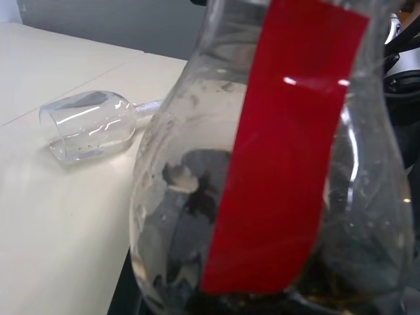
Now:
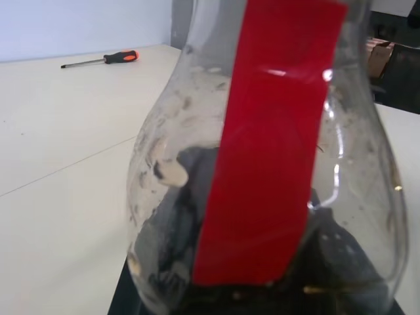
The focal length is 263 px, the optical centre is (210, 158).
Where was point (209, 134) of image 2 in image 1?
moved
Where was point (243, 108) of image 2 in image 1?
moved
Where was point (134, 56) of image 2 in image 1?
out of view
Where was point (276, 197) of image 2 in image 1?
on the gripper
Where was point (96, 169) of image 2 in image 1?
out of view
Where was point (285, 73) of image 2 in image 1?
moved
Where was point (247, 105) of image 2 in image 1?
moved
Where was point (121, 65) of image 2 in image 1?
out of view
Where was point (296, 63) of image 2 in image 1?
on the gripper
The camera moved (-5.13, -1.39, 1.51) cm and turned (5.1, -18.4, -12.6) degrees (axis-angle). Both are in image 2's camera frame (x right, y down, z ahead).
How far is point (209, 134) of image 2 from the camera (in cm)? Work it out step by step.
Same point in image 1: it moved, so can't triangulate
Estimated depth ≈ 9.5 cm
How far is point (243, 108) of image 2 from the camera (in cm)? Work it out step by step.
Same point in image 1: it moved, so can't triangulate
Estimated depth ≈ 6.9 cm
